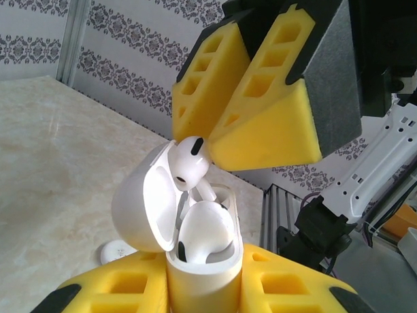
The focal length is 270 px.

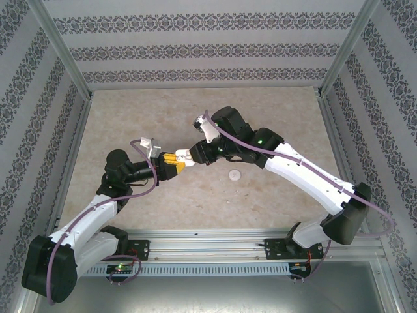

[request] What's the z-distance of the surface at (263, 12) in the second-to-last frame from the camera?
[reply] Around 0.134m.
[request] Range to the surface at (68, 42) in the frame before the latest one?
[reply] Around 0.780m.
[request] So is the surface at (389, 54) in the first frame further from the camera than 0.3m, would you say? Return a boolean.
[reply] False
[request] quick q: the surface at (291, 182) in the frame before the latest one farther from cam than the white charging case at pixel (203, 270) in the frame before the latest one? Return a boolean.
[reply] True
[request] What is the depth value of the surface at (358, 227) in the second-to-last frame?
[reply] Around 0.772m.
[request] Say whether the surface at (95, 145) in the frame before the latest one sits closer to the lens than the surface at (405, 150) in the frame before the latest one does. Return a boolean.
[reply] False
